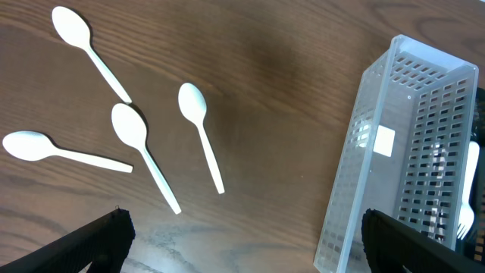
finger-to-white spoon at 192,105 gap (mm): 284
distance from fingertips to the fork (mm): 447
the white perforated container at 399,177 left or right of hand: right
the white perforated container observed depth (mm): 384
